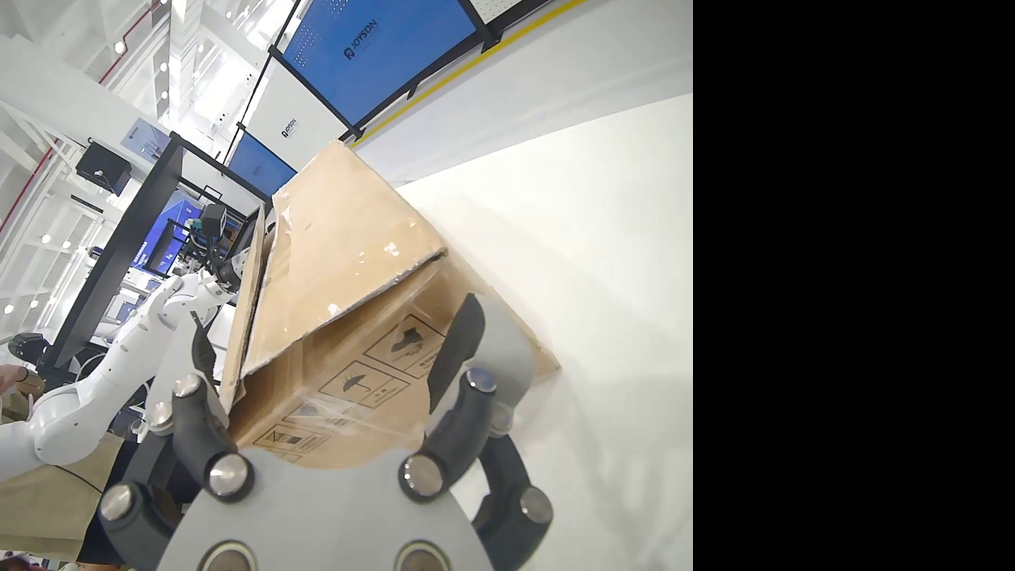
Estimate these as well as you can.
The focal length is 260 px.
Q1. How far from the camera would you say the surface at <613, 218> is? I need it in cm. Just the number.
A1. 20

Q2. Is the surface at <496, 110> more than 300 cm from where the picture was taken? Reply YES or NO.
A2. NO

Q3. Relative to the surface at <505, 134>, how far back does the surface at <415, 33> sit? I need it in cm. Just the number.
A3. 57

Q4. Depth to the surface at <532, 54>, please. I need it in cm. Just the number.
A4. 131

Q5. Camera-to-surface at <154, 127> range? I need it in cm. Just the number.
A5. 323

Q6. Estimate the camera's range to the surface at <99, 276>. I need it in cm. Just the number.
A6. 69

